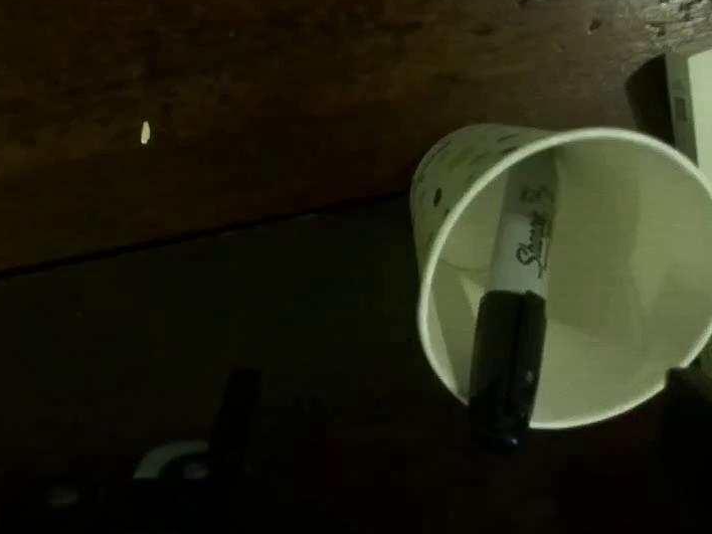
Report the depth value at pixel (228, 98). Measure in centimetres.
29.8 centimetres.
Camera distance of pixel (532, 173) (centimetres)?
27.6 centimetres.
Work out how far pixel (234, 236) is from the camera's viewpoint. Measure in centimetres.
31.3 centimetres.
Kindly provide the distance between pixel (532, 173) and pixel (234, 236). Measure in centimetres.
12.4 centimetres.
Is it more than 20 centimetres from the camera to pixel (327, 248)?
Yes.
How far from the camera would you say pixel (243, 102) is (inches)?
11.8 inches.
